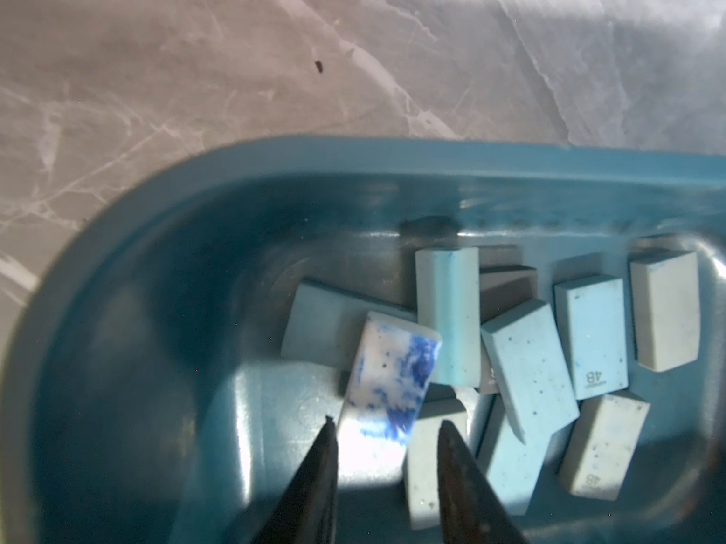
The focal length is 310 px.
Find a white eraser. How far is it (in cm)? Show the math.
Location: (662, 275)
Edge pixels: (662, 253), (670, 368)
Apparent span = √((670 − 662)² + (368 − 253)²) = 115 px
Actual span ≈ 4.7 cm
Distance = focal length × actual span ÷ apparent span = 310 × 4.7 ÷ 115 = 12.7 cm
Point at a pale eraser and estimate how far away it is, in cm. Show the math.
Location: (591, 319)
Edge pixels: (587, 278), (598, 394)
Apparent span = √((598 − 587)² + (394 − 278)²) = 117 px
Actual span ≈ 4.6 cm
Distance = focal length × actual span ÷ apparent span = 310 × 4.6 ÷ 117 = 12.2 cm
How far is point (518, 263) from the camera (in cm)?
12.5
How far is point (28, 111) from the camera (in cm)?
9.6
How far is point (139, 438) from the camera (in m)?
0.072
